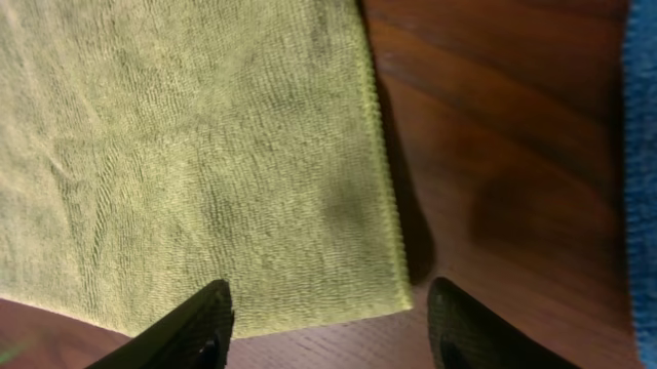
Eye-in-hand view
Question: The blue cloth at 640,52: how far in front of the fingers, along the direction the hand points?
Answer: The forward distance from the fingertips along the approach axis to the blue cloth at 640,52 is 0.016 meters.

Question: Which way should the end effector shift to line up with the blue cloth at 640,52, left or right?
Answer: The lateral correction needed for the blue cloth at 640,52 is to the right.

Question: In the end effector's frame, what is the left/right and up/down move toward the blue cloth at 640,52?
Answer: To center the blue cloth at 640,52 on the tool axis, the gripper moves 0.077 meters to the right and 0.066 meters up.

